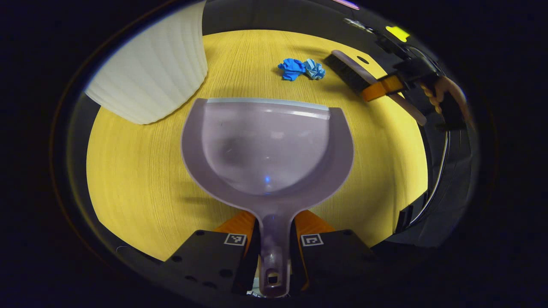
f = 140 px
(1) Please tell me whether the spot at pixel (305,57) or the blue trash at (301,69) is farther from the camera.
Solution: the spot at pixel (305,57)
(2) Do you think the spot at pixel (233,92) or the spot at pixel (191,214) is closer to the camera?
Solution: the spot at pixel (191,214)
(3) Looking at this photo, what's the depth of the dustpan at (267,145)?
Solution: ~0.168 m
(4) What's the depth of the spot at pixel (277,192) in this frame?
Solution: ~0.153 m
(5) Please tell me the depth of the spot at pixel (288,153) as seen from the camera.
Solution: ~0.169 m
(6) What distance is there between the dustpan at (267,145) and the blue trash at (301,69)?
Solution: ~0.163 m
(7) Estimate how far from the lens the spot at pixel (221,165) is.
Solution: ~0.156 m
